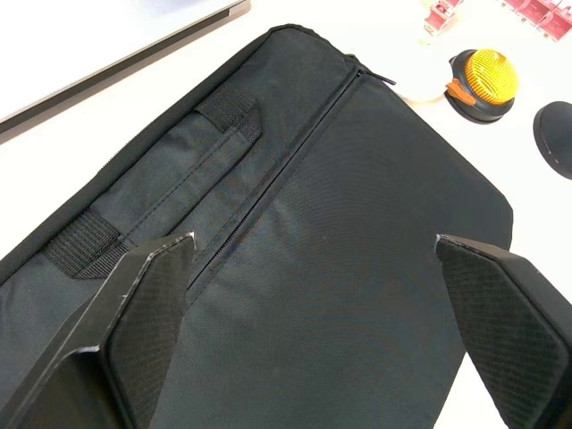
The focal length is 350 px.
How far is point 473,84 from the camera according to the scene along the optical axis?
0.371m

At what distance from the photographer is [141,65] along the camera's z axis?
284 mm

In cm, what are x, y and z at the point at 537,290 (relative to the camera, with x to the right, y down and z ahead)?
(5.0, 1.6, 6.8)

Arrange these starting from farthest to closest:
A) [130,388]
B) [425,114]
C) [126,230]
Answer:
[425,114] > [126,230] > [130,388]

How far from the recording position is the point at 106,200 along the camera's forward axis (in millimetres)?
220

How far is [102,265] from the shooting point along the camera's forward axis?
211mm

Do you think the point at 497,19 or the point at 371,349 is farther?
the point at 497,19

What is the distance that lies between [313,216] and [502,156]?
0.836ft

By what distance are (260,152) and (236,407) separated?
174 mm

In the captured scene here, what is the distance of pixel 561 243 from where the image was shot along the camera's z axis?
369 millimetres

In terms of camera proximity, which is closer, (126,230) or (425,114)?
(126,230)

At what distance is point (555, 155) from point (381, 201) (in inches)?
10.35

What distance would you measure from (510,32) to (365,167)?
33.8cm

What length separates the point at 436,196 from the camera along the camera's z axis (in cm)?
31.6

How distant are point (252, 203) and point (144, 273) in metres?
0.185

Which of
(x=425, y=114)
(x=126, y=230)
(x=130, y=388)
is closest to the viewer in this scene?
(x=130, y=388)

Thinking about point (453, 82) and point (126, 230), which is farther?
point (453, 82)

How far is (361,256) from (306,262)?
0.047 metres

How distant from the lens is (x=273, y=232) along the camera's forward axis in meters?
0.259

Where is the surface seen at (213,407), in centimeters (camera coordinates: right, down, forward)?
(-4.4, 12.0, 21.3)

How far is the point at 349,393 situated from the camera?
9.47 inches

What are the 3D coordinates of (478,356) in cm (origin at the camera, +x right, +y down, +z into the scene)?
(4.6, 3.5, 8.2)

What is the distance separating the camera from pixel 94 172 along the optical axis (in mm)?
247
